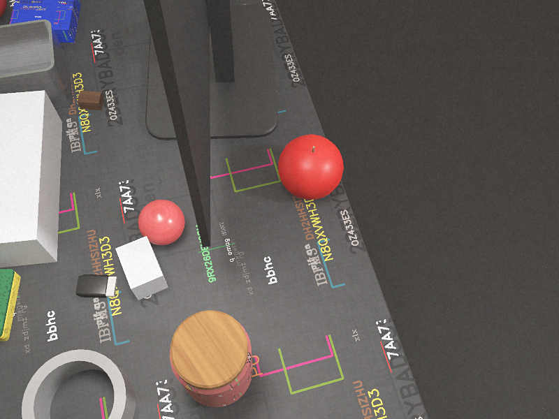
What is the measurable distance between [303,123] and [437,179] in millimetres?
910

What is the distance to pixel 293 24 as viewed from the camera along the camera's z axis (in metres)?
1.79

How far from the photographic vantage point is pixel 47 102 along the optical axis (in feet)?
2.27

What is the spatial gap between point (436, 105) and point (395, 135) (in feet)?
0.54

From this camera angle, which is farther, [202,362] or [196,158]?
[202,362]

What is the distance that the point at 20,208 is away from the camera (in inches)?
24.29

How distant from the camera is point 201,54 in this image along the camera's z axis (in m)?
0.55

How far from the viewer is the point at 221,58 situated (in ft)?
2.38

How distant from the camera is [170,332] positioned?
0.64m

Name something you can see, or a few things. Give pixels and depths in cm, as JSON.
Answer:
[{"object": "box", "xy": [52, 12], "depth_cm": 78.9}, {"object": "jar", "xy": [212, 357], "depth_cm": 50.5}, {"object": "block", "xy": [90, 100], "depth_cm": 74.3}, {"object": "ball", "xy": [161, 222], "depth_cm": 63.6}]

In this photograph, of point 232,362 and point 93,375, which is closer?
point 232,362

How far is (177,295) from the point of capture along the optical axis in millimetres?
652

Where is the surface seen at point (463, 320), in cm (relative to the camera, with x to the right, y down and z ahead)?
(44.8, 26.9, 140.9)

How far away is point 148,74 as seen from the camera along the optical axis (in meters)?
0.77

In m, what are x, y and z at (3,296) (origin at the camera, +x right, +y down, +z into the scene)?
(-0.295, 0.093, 0.621)

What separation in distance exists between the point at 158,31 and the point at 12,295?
44.4cm

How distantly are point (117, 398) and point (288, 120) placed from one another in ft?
1.30
